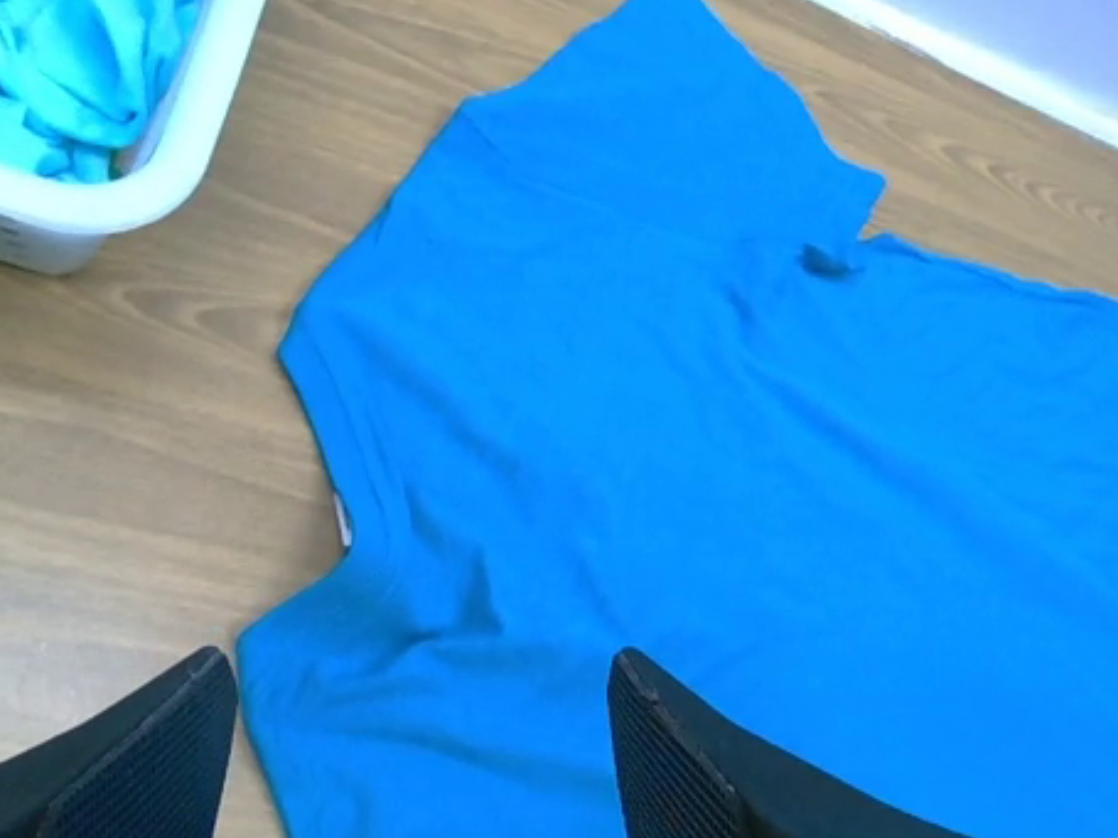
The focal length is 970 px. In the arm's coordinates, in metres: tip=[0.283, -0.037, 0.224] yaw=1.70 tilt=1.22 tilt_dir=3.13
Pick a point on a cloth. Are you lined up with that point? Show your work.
Cloth: pixel (900, 495)
Where the gripper would land if lowered straight down: (224, 776)
Offset right in the image: about 0.319 m
Offset up in the image: about 0.145 m
Image right, in the arm's axes = (cos(yaw), sin(yaw)) = (cos(1.70), sin(1.70)) = (-0.129, 0.992)
Image up, in the arm's axes = (-sin(yaw), cos(yaw)) = (-0.992, -0.129)
Move = offset right * image right + offset up * image up = 0.319 * (-0.129, 0.992) + 0.145 * (-0.992, -0.129) = (-0.185, 0.298) m
Goal = tip + move = (0.283, -0.037) + (-0.185, 0.298) = (0.098, 0.261) m
Distance to move = sqrt((-0.185)^2 + 0.298^2) = 0.351 m
Lined up (within 0.02 m)? 0.351 >= 0.02, so no
